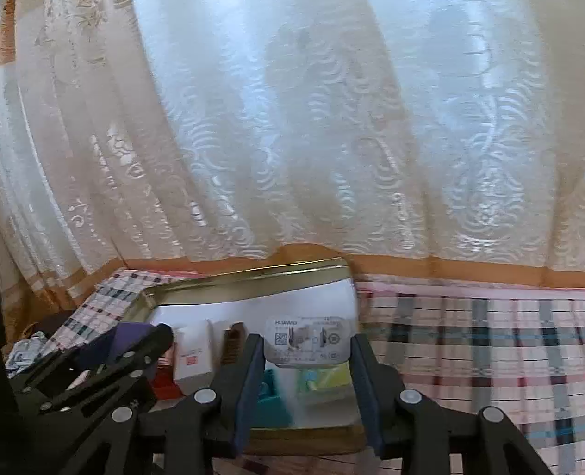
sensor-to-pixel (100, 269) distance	22.7 in.
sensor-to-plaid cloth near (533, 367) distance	6.7 in.
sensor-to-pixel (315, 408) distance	7.9 in.
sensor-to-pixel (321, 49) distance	8.4 in.
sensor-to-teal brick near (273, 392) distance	7.3 in.
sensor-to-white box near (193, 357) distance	9.9 in.
